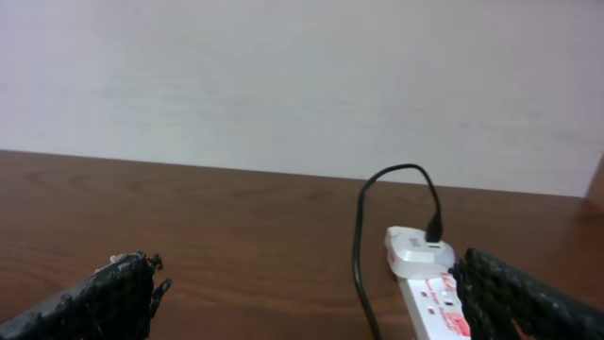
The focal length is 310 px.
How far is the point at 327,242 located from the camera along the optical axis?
44.2cm

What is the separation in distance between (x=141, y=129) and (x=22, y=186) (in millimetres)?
219

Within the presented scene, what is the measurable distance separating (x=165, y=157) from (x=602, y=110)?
0.84 m

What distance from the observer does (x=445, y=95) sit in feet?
1.84

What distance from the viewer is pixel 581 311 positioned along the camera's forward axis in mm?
60

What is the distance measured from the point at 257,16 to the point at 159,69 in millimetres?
212

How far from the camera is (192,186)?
0.57m

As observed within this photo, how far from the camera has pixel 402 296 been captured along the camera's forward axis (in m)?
0.36

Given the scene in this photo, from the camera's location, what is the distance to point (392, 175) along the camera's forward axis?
0.63 meters

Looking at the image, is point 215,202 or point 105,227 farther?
point 215,202

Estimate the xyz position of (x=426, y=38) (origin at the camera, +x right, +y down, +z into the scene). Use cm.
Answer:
(22.0, -22.5, 52.7)

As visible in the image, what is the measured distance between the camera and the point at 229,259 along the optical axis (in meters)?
0.40

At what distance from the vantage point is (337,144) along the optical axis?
2.016ft

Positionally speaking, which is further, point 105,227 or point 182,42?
point 182,42

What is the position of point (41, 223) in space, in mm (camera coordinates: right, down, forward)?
(-378, 80, 444)

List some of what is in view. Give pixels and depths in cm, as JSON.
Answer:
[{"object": "pale wall", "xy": [282, 76], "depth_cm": 57.0}]

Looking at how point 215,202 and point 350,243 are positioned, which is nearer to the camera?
point 350,243

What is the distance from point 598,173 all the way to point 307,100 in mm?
585
